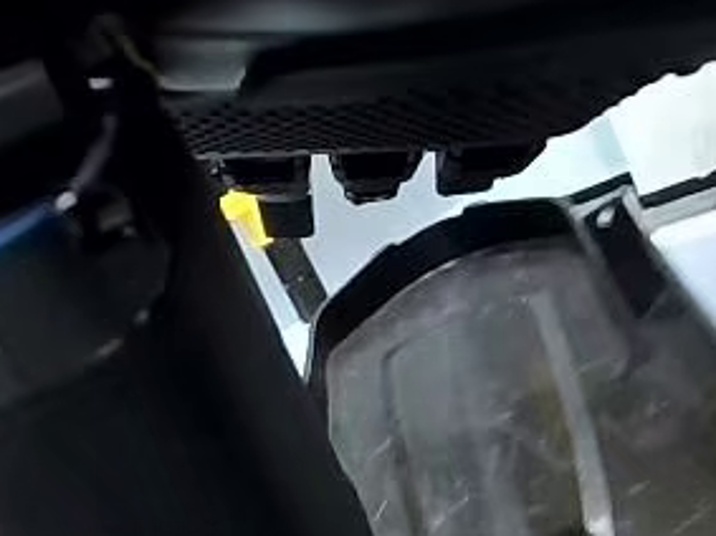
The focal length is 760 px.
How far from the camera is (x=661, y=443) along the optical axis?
0.169 metres

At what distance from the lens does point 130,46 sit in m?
0.060

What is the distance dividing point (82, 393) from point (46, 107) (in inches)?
0.86

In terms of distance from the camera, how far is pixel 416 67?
0.210 ft

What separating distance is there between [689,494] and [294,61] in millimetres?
133

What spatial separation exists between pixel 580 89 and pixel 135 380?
0.047 meters

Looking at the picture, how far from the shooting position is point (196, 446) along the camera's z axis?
2.39 inches

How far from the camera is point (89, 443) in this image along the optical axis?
58mm

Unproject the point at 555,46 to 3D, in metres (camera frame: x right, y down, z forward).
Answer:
(0.015, -0.017, 0.064)

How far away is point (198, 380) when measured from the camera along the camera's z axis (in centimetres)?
6.0

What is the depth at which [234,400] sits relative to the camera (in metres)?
0.062

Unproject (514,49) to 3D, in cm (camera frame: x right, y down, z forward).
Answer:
(1.2, -1.7, 6.3)

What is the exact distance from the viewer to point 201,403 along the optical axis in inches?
2.38

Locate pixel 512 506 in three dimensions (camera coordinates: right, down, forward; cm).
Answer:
(3.7, 5.7, 18.3)

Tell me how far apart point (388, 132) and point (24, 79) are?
35 mm

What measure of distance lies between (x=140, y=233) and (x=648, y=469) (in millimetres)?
141

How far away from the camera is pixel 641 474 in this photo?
0.546 ft
